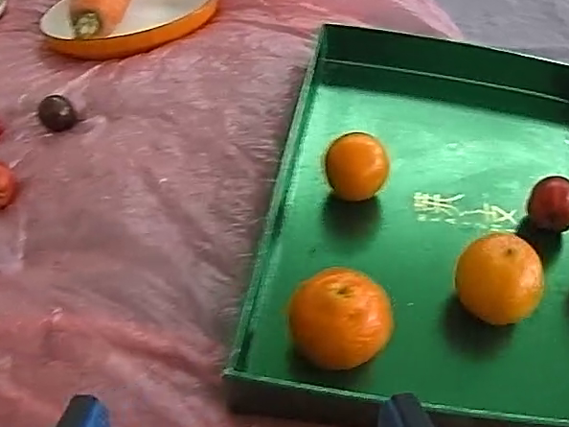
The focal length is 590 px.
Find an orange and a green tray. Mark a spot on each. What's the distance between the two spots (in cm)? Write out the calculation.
Orange: pixel (337, 313), depth ~ 24.3 cm
Green tray: pixel (470, 122), depth ~ 38.0 cm
Gap in the image plane ~ 16.5 cm
Depth gap = 38.0 - 24.3 = 13.7 cm
Total distance = sqrt(gap in the image plane**2 + depth gap**2) = sqrt(16.5**2 + 13.7**2) = 21.4 cm
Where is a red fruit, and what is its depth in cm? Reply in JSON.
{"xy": [556, 201], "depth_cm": 29.6}
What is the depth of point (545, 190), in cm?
30.0
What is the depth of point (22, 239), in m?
0.32
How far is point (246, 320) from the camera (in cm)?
24.8
